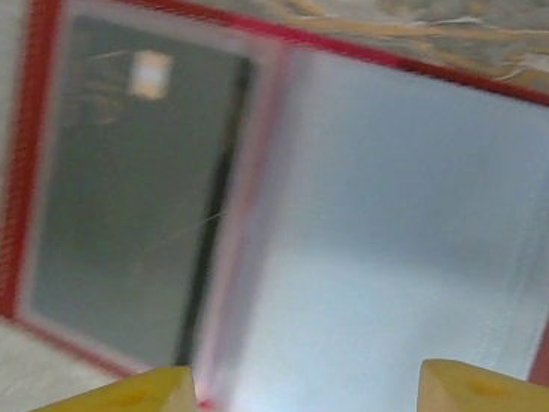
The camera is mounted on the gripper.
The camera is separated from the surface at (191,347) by 165mm.
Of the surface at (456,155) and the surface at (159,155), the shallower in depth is the surface at (456,155).
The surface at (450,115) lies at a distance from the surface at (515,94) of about 15mm.
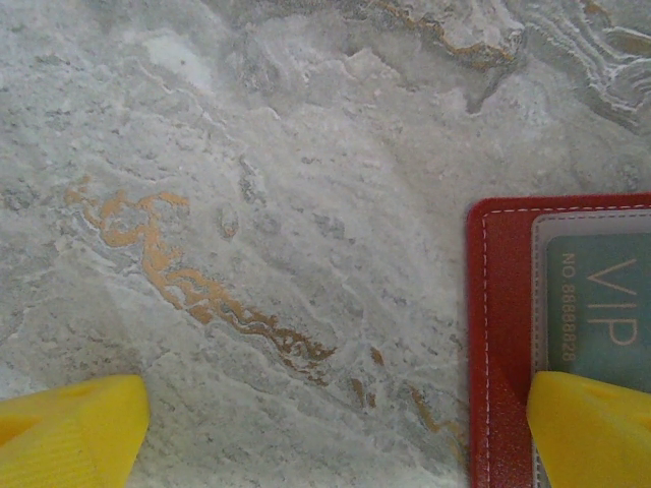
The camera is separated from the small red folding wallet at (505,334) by 95mm.
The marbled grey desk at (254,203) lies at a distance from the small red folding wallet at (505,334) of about 67mm.
